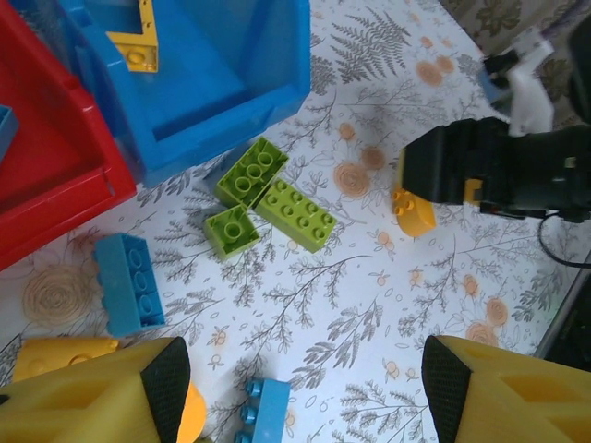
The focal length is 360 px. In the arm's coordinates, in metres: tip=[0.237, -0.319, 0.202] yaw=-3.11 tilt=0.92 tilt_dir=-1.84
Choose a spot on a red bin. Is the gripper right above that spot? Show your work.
Red bin: at (46, 138)
Spot straight below the gripper: (209, 370)
Error right in the image ≈ -0.135 m
Error up in the image ≈ 0.158 m
Image right, in the arm's axes = (cos(yaw), sin(yaw)) = (cos(-3.11), sin(-3.11)) = (-1.000, -0.032)
Image up, in the arm's axes = (-sin(yaw), cos(yaw)) = (0.032, -1.000)
Move = error right · image right + error up · image up = -0.135 · (-1.000, -0.032) + 0.158 · (0.032, -1.000) = (0.140, -0.154) m
Target = tip + move = (0.237, -0.319) + (0.140, -0.154) = (0.377, -0.473) m
Distance to move = √(0.140² + (-0.154)²) = 0.208 m
Lined up (within 0.02 m)? 0.208 ≥ 0.02, so no
